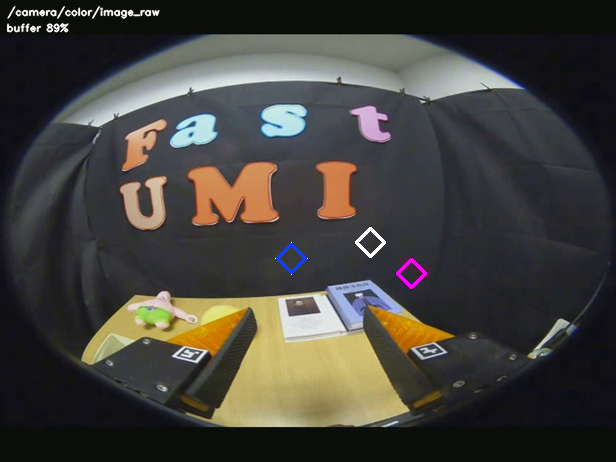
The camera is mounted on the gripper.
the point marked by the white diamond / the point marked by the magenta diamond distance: 350mm
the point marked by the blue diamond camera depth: 716mm
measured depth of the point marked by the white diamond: 784mm
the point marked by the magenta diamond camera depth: 849mm
